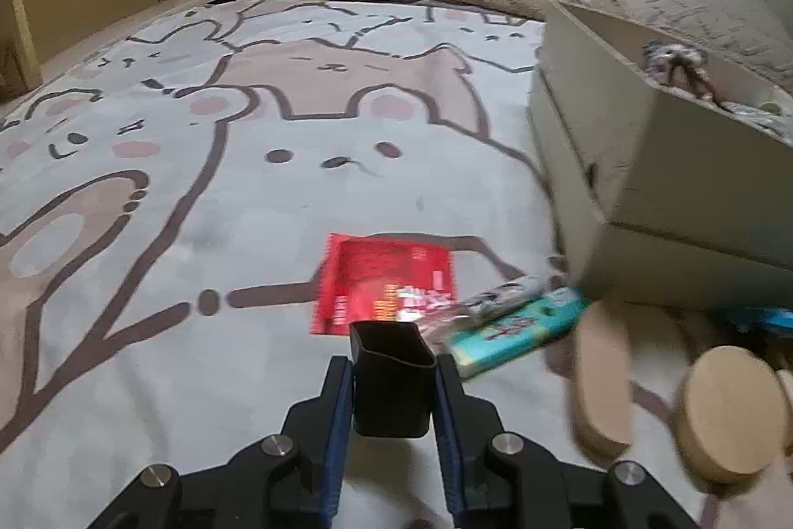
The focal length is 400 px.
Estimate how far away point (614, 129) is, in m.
0.161
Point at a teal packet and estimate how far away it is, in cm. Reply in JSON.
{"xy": [516, 333], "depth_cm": 17.1}
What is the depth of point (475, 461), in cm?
7.5
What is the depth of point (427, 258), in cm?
20.7
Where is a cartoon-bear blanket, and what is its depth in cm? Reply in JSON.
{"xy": [129, 182], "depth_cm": 23.8}
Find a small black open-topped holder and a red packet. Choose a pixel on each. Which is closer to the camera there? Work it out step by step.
Small black open-topped holder: pixel (392, 379), depth ≈ 11.1 cm
Red packet: pixel (385, 285), depth ≈ 19.1 cm
Compare the depths: 11.1 < 19.1
Closer to the camera: small black open-topped holder
